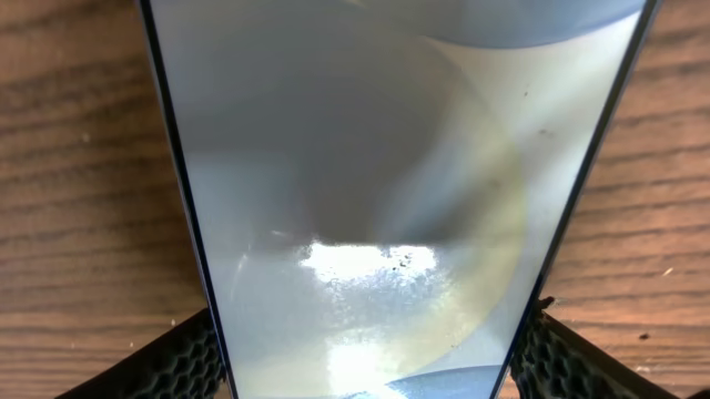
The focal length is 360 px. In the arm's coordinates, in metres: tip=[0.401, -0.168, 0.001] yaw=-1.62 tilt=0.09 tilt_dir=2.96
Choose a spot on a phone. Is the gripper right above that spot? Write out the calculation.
Phone: pixel (388, 123)
Spot straight below the gripper: (352, 327)
Offset right in the picture ≈ 0.006 m
Offset up in the picture ≈ 0.055 m
Picture right, in the arm's axes = (cos(yaw), sin(yaw)) = (cos(-1.62), sin(-1.62)) = (-0.049, -0.999)
Picture up, in the arm's axes = (-sin(yaw), cos(yaw)) = (0.999, -0.049)
Move = offset right · picture right + offset up · picture up = 0.006 · (-0.049, -0.999) + 0.055 · (0.999, -0.049) = (0.055, -0.009) m
Target = tip + move = (0.401, -0.168) + (0.055, -0.009) = (0.456, -0.177) m
Distance to move = √(0.055² + (-0.009)²) = 0.056 m
Lined up (within 0.02 m)? 0.056 ≥ 0.02, so no
